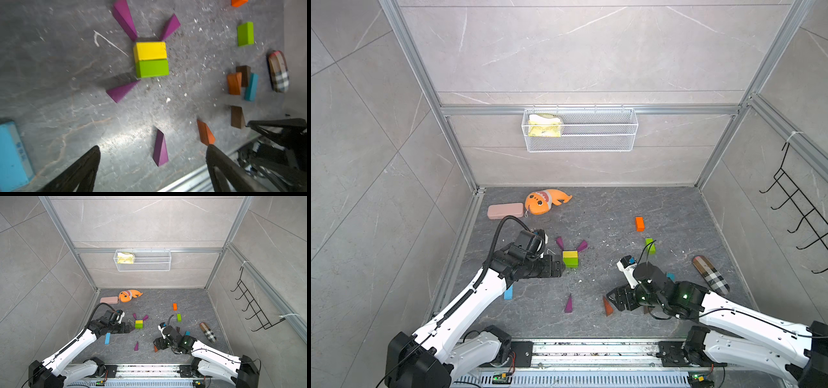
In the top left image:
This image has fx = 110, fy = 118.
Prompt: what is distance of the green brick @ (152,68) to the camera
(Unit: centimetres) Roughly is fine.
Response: 20 centimetres.

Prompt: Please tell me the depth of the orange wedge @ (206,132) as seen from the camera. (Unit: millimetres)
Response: 270 millimetres.

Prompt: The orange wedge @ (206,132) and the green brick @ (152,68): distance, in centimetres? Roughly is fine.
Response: 20 centimetres.

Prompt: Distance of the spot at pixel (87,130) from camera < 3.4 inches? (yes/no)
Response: No.

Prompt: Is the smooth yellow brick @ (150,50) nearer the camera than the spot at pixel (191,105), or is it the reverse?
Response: The smooth yellow brick @ (150,50).

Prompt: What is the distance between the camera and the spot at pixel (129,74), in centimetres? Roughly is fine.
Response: 22 centimetres.

